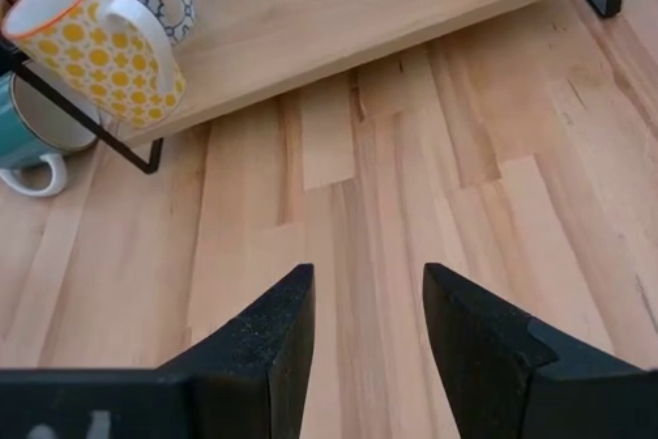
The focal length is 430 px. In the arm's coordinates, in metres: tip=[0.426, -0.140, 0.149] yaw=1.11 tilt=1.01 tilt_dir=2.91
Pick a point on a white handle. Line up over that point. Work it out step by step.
White handle: at (51, 158)
Where the gripper would land: (445, 391)
Gap right in the image ≈ -0.349 m
Gap up in the image ≈ 0.231 m
Image right, in the arm's axes = (cos(yaw), sin(yaw)) = (cos(1.11), sin(1.11)) = (0.445, 0.896)
Image up, in the arm's axes = (-sin(yaw), cos(yaw)) = (-0.896, 0.445)
Move = gap right · image right + gap up · image up = -0.349 · (0.445, 0.896) + 0.231 · (-0.896, 0.445) = (-0.362, -0.210) m
Target = tip + move = (0.426, -0.140) + (-0.362, -0.210) = (0.064, -0.350) m
Distance to move = √((-0.362)² + (-0.210)²) = 0.419 m
Lined up to begin with (within 0.02 m)? 0.419 ≥ 0.02, so no
